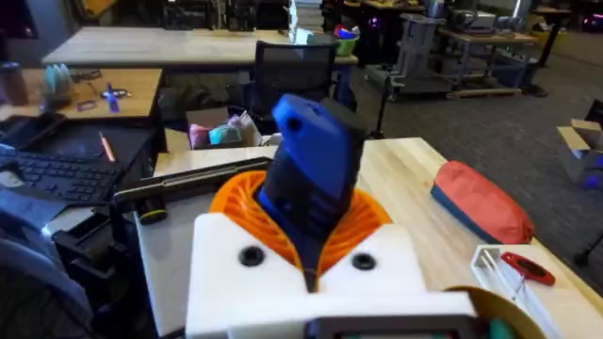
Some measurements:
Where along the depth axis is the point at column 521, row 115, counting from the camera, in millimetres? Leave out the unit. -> 3898
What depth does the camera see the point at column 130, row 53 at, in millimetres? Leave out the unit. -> 1932
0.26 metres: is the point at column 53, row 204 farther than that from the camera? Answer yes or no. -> yes
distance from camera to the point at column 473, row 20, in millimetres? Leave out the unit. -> 3967
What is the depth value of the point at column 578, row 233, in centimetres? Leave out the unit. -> 221.6
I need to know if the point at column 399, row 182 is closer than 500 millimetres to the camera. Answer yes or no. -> no
